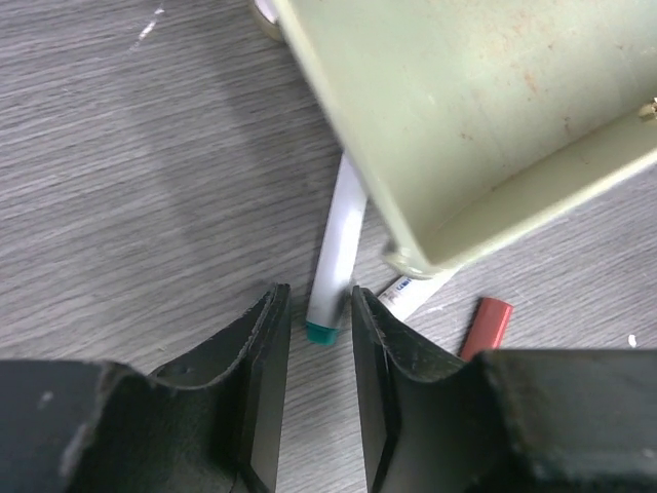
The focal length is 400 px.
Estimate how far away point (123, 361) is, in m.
0.143
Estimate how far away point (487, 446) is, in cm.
3.3
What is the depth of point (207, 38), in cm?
15.3
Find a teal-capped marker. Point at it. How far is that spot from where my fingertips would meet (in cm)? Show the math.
Where the fingertips would meet: at (320, 298), depth ≈ 14.9 cm
Teal-capped marker: at (332, 282), depth ≈ 15.2 cm
Ahead = object depth - fingertip depth = 15.2 - 14.9 = 0.3 cm
Right of the fingertips ≈ 0.4 cm
Down from the fingertips ≈ -0.5 cm
Straight-line distance = √(ahead² + right² + down²) = √(0.3² + 0.4² + (-0.5)²) = 0.7 cm
